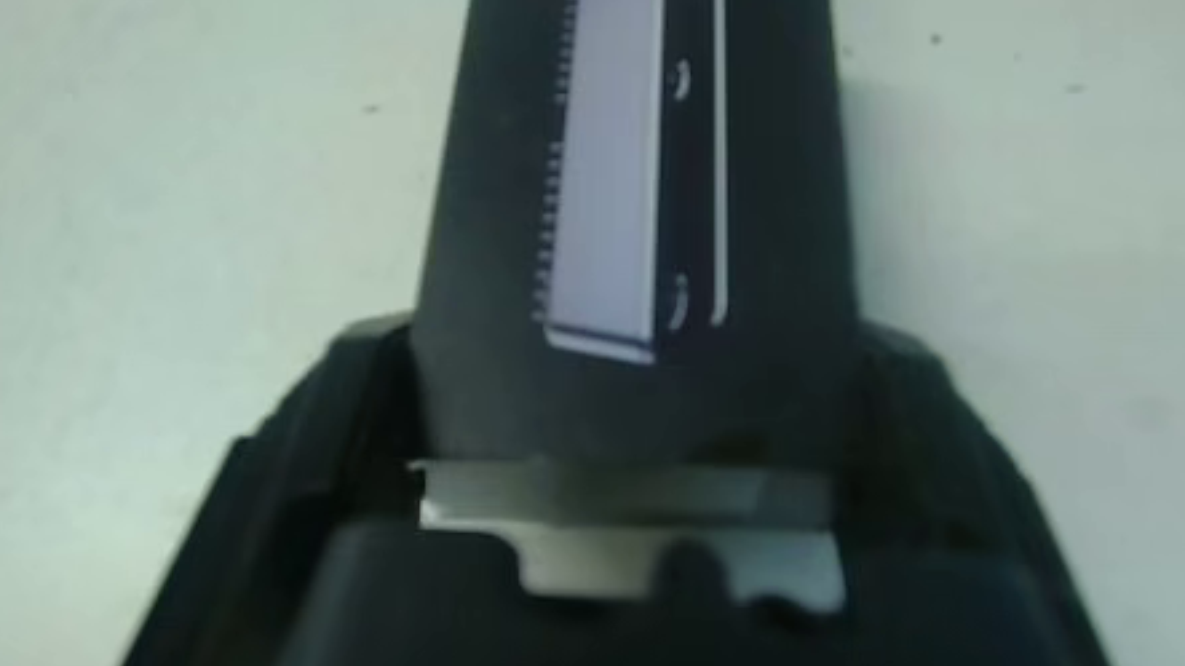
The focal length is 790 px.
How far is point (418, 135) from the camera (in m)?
0.163
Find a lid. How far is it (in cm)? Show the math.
Location: (632, 151)
Opposite edges: (448, 150), (841, 157)
Size in the image = sqrt((841 - 448)^2 + (157 - 150)^2) = 393 px
Physical size ≈ 5.4 cm
Distance from the camera = focal length * physical size / size in the image = 790 * 5.4 / 393 = 10.9 cm
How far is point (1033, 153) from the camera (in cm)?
16.2
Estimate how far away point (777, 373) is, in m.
0.096
